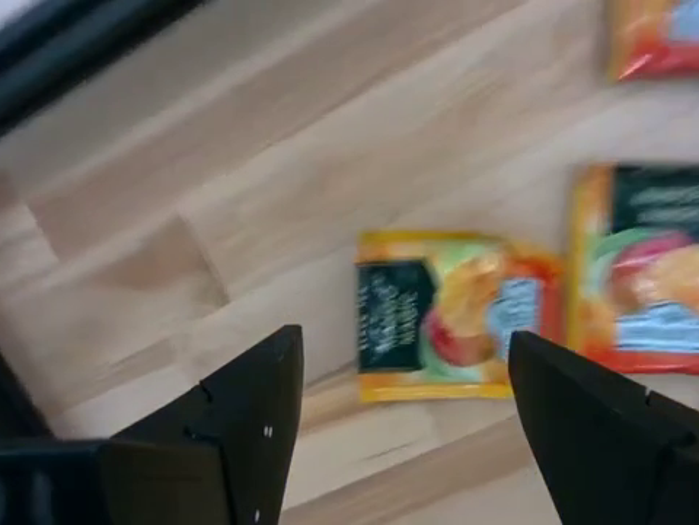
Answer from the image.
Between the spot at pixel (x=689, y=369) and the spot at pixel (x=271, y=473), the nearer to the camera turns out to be the spot at pixel (x=271, y=473).
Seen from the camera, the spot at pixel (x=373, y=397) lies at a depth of 178 millimeters.
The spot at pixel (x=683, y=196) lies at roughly 151 millimeters from the camera.
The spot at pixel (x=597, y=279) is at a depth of 161 millimeters.
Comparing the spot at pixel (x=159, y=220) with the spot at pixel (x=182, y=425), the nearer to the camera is the spot at pixel (x=182, y=425).
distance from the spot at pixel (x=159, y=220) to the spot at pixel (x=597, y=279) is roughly 162 millimeters
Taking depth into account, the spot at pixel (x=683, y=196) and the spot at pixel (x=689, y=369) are 60 millimeters apart.
